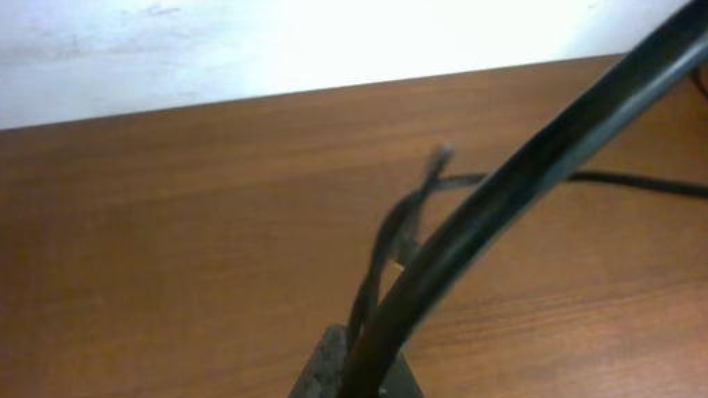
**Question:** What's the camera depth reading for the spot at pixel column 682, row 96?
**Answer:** ~76.2 cm

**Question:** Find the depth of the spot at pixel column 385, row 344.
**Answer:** ~6.7 cm

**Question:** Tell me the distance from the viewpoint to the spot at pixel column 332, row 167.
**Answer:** ~64.8 cm

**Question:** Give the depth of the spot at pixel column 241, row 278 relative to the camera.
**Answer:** ~56.5 cm

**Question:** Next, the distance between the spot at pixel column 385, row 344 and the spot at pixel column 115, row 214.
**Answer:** ~61.7 cm

